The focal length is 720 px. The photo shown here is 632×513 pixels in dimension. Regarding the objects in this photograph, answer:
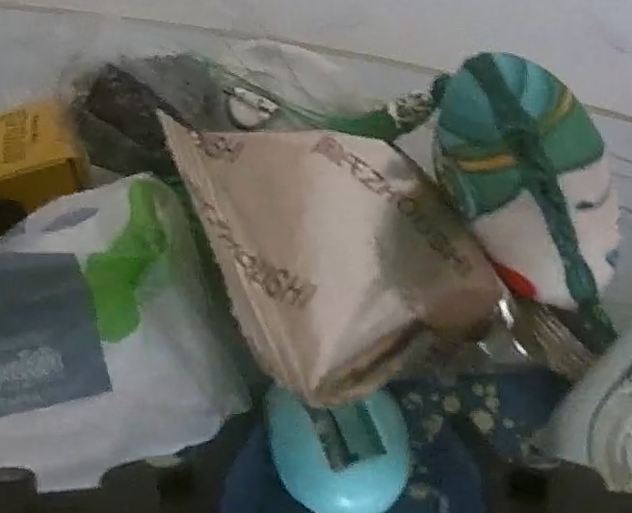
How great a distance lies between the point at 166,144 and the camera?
186 millimetres

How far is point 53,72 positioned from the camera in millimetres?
267

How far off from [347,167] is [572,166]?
0.165ft

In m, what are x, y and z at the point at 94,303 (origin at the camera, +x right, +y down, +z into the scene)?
(-0.046, 0.010, 0.143)

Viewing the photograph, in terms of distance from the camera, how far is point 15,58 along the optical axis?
0.274 metres

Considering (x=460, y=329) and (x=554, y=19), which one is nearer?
(x=460, y=329)

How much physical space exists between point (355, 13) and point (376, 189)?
0.141 meters

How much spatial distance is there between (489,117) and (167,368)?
85 millimetres

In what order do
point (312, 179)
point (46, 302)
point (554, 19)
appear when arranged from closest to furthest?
point (46, 302) < point (312, 179) < point (554, 19)

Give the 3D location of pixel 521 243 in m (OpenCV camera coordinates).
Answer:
(0.046, -0.003, 0.157)

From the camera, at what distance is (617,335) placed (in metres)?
0.179

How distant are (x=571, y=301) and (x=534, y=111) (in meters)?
0.052

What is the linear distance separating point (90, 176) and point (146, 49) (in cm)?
9.2

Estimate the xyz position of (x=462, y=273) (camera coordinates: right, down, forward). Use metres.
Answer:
(0.032, 0.004, 0.157)

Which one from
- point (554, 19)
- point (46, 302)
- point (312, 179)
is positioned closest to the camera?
point (46, 302)

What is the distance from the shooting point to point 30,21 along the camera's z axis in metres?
0.290

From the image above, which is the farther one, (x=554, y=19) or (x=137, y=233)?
(x=554, y=19)

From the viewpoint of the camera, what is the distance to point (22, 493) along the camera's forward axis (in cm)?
8.3

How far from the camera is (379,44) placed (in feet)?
0.863

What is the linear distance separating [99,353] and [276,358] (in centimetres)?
4.0

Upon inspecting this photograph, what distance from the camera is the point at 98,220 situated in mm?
155

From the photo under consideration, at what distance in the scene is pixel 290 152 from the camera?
16.5 cm
